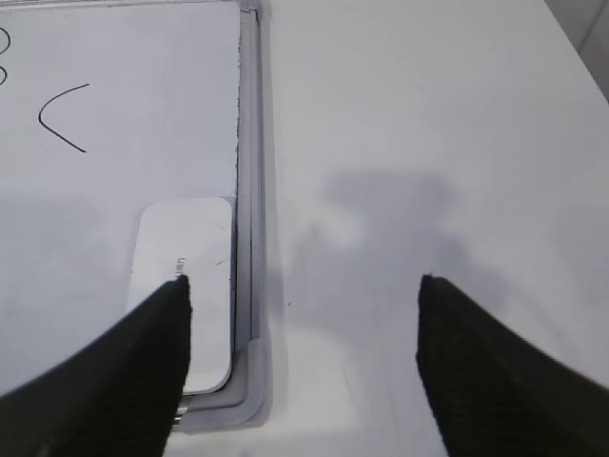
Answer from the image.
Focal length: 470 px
Pick the farther one: the surface at column 294, row 149 or the surface at column 363, row 307. The surface at column 294, row 149.
Quick one: depth of the surface at column 126, row 197? Roughly 14.5 inches.
Range to the surface at column 364, row 157? Roughly 15.6 inches.
From the camera's point of view, which is nearer: the surface at column 589, row 261 or the surface at column 413, row 388? The surface at column 413, row 388.
The surface at column 126, row 197 and the surface at column 589, row 261: distance? Roughly 13.8 inches.
i need the depth for the surface at column 201, row 16 Roughly 19.7 inches.
Kindly provide the distance between the surface at column 363, row 307 and the surface at column 364, row 157. Roughly 5.3 inches.
